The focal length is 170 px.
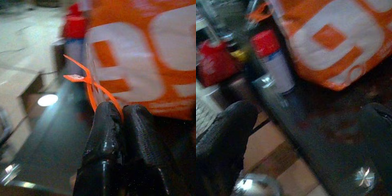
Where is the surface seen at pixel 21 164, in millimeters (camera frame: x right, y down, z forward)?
(-150, 130, 330)

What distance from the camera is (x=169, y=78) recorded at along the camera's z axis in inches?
12.11

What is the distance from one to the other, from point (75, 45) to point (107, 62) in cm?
17.2

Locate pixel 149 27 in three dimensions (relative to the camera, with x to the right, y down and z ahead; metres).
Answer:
(0.085, -0.119, 0.267)

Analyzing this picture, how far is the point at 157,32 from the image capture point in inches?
10.51

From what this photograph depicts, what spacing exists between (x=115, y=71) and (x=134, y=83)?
0.153ft

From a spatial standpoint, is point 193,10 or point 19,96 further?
point 19,96

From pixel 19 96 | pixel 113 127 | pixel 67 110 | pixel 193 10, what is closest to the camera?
pixel 113 127

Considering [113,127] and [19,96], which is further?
[19,96]

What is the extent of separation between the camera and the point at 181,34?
0.258m

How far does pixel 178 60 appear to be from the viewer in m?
0.283

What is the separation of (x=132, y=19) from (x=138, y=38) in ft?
0.112

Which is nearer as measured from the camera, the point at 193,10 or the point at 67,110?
the point at 193,10

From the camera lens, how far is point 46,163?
1.078ft

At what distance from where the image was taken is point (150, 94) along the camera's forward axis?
337 millimetres

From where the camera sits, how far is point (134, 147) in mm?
62

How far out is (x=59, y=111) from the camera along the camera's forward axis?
1.459 ft

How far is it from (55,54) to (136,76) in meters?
0.826

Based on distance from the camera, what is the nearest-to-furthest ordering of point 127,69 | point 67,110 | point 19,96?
point 127,69, point 67,110, point 19,96

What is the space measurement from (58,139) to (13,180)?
108mm

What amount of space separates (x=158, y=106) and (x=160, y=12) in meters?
0.186

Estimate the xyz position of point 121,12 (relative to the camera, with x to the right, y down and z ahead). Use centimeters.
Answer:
(4.0, -14.5, 27.2)

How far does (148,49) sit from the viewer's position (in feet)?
0.939
